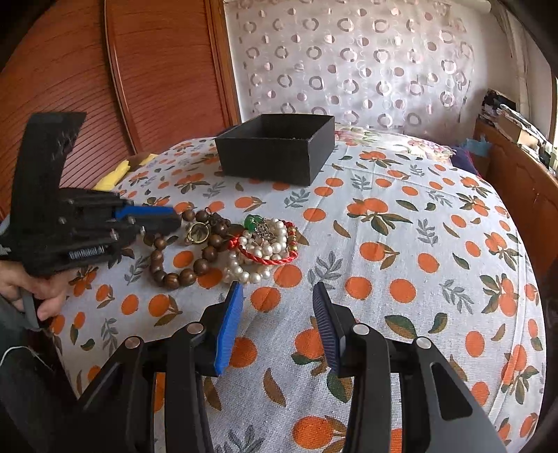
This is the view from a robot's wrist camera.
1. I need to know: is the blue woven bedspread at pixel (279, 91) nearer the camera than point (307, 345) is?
I can't see the blue woven bedspread here.
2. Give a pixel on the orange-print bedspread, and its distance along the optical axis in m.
(400, 244), 0.165 m
